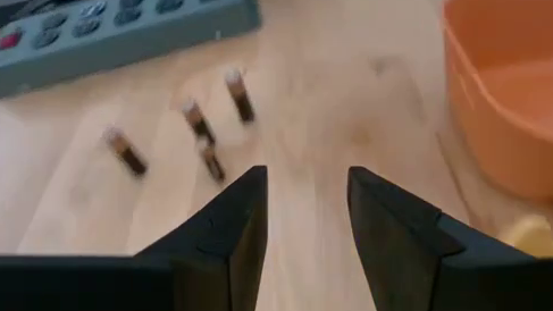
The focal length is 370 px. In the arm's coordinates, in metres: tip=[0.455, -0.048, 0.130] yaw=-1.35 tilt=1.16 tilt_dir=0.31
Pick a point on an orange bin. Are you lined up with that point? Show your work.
Orange bin: pixel (551, 81)
Going straight down, the gripper lands: below the picture
Gap right in the picture ≈ 0.179 m
Gap up in the picture ≈ 0.160 m
Picture right, in the arm's axes = (cos(yaw), sin(yaw)) = (cos(-1.35), sin(-1.35)) = (0.219, -0.976)
Picture up, in the arm's axes = (-sin(yaw), cos(yaw)) = (0.976, 0.219)
Move = gap right × picture right + gap up × picture up = 0.179 × (0.219, -0.976) + 0.160 × (0.976, 0.219) = (0.195, -0.140) m
Target = tip + move = (0.455, -0.048) + (0.195, -0.140) = (0.650, -0.188) m
Distance to move = √(0.195² + (-0.140)²) = 0.240 m
Lined up (within 0.02 m)? 0.240 ≥ 0.02, so no
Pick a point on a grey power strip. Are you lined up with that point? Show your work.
Grey power strip: pixel (120, 24)
Going straight down, the gripper lands: below the picture
Gap right in the picture ≈ -0.218 m
Gap up in the picture ≈ 0.316 m
Picture right, in the arm's axes = (cos(yaw), sin(yaw)) = (cos(-1.35), sin(-1.35)) = (0.219, -0.976)
Picture up, in the arm's axes = (-sin(yaw), cos(yaw)) = (0.976, 0.219)
Move = gap right × picture right + gap up × picture up = -0.218 × (0.219, -0.976) + 0.316 × (0.976, 0.219) = (0.261, 0.282) m
Target = tip + move = (0.455, -0.048) + (0.261, 0.282) = (0.716, 0.234) m
Distance to move = √(0.261² + 0.282²) = 0.384 m
Lined up (within 0.02 m)? 0.384 ≥ 0.02, so no
